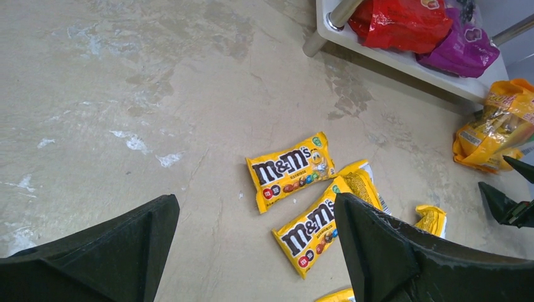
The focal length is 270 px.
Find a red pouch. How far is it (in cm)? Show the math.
Pixel: (403, 24)
Opposite edges: (351, 26), (450, 26)
Apparent span = 450 - 351 = 99 px
Actual span ≈ 13.4 cm
Depth = focal length * actual span / apparent span = 270 * 13.4 / 99 = 36.5 cm
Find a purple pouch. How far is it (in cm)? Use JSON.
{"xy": [462, 56], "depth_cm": 41.3}
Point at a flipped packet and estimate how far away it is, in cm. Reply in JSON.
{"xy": [284, 170], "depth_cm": 32.0}
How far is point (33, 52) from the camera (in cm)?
25.7
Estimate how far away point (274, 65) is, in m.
0.387
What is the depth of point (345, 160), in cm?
39.5
